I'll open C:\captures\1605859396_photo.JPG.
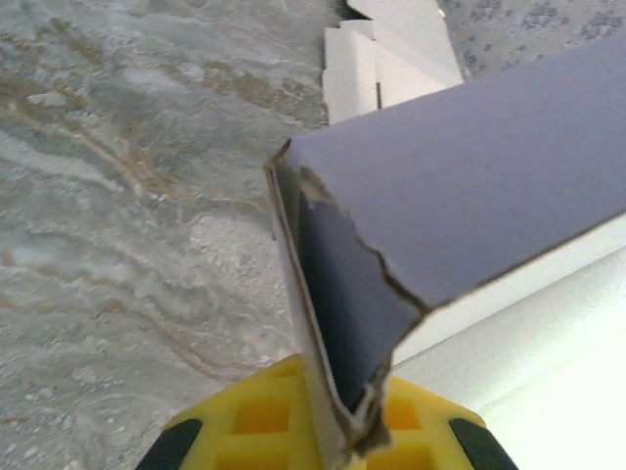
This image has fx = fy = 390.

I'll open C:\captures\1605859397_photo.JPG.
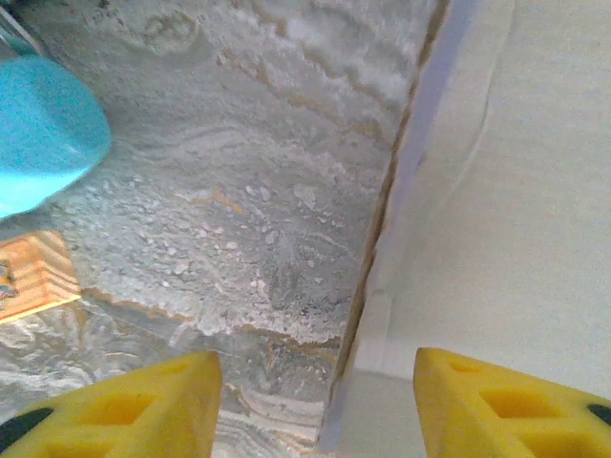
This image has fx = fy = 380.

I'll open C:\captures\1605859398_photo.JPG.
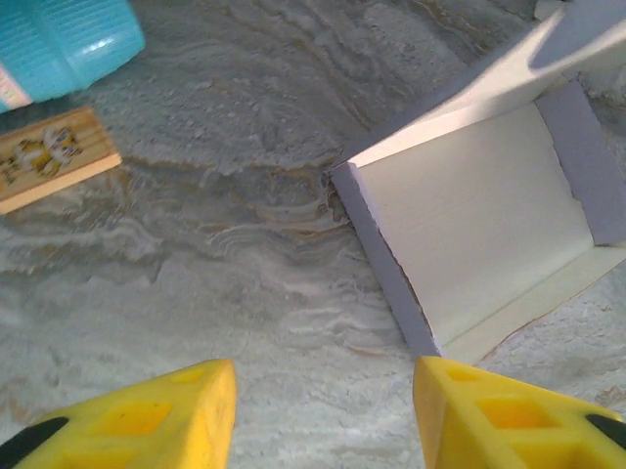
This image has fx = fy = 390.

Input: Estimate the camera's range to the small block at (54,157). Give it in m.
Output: approx. 0.182m
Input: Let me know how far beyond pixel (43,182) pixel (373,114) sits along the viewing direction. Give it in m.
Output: approx. 0.081m
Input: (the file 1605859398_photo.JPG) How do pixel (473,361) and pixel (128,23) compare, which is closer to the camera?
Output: pixel (128,23)
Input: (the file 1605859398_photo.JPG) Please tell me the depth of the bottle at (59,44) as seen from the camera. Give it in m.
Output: approx. 0.166m
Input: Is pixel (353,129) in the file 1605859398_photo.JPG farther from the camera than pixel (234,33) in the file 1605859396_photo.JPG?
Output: no
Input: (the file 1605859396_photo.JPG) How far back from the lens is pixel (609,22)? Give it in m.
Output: approx. 0.544m
